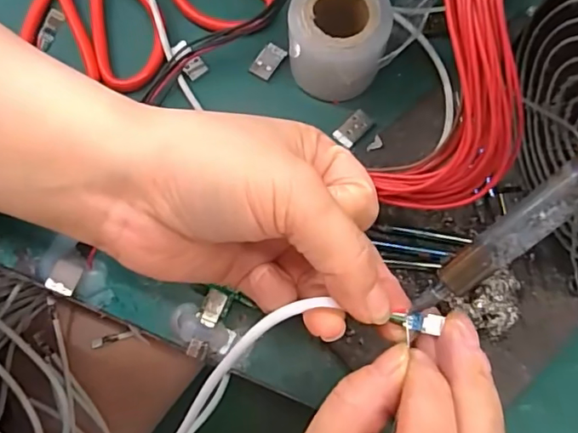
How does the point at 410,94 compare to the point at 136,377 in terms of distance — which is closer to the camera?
the point at 410,94

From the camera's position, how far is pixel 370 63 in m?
0.240

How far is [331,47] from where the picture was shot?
0.770 feet

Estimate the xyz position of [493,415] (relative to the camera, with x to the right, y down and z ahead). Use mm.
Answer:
(59, 58, 151)

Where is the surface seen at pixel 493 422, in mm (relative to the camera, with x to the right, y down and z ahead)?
(59, 60, 150)

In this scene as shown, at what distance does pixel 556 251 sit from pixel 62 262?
0.233 m

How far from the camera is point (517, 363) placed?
23.4cm

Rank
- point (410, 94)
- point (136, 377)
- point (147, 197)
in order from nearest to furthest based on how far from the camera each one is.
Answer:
point (147, 197) → point (410, 94) → point (136, 377)

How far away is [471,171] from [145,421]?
1.026 feet

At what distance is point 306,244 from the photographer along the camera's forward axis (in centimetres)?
16.1

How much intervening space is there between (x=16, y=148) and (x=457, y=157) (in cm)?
14.9

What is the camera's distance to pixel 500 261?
0.155 m

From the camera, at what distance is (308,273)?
0.656 ft

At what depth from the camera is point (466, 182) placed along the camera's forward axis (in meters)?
0.190

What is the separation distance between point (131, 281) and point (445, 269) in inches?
5.99

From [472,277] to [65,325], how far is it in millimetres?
334

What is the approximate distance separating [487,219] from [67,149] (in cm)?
18.7

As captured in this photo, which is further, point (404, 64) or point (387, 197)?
point (404, 64)

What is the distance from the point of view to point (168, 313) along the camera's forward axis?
0.242 metres

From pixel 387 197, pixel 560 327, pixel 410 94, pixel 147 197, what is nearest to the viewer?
pixel 147 197

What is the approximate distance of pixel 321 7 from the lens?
0.242m

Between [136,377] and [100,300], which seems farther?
[136,377]

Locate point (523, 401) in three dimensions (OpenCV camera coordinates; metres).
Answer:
(0.105, 0.083, 0.232)
